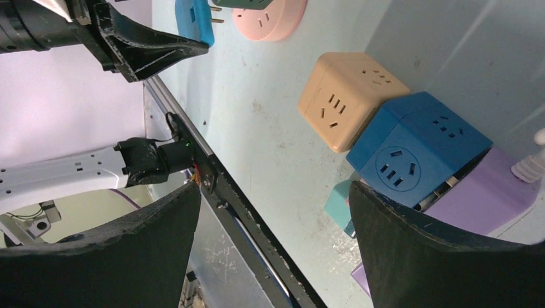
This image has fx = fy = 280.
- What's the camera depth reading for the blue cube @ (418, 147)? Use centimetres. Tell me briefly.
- Around 17 centimeters.
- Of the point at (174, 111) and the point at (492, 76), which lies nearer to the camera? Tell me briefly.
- It's the point at (492, 76).
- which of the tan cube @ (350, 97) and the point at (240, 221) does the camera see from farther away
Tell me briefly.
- the point at (240, 221)
